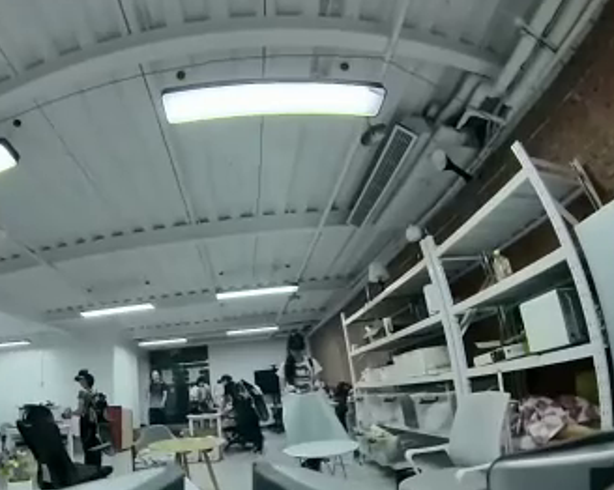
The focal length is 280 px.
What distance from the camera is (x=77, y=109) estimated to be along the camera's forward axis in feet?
4.81

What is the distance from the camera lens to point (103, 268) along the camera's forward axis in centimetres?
306.0

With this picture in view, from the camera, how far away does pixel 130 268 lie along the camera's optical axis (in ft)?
10.69

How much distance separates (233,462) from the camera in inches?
122.90

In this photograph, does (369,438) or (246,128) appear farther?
(369,438)

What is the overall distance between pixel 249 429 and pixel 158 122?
4.23 m

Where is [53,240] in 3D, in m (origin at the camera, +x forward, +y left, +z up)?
(2.339, 2.670, 0.237)

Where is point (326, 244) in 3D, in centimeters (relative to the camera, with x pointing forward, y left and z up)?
(392.5, -26.0, 1.5)

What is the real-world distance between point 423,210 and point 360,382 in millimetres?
2090

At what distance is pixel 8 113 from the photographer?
3.955 feet

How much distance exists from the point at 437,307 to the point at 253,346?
10.388 ft

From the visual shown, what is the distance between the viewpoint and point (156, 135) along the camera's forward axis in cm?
189.2

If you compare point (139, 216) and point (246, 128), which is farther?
point (139, 216)

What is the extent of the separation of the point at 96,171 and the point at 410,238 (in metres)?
2.59

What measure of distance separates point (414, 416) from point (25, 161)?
3684 millimetres

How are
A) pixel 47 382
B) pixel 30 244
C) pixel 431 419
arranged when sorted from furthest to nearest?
pixel 47 382, pixel 30 244, pixel 431 419

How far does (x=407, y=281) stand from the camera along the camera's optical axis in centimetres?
248.7

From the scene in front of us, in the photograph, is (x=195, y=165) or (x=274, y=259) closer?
(x=195, y=165)

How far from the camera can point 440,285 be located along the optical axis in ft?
6.64

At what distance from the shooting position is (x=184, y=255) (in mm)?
3366

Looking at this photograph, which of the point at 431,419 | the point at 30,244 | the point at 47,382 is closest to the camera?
the point at 431,419

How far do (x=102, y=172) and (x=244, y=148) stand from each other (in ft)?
3.80

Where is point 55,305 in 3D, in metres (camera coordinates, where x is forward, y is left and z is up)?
(3.411, 4.092, -0.766)
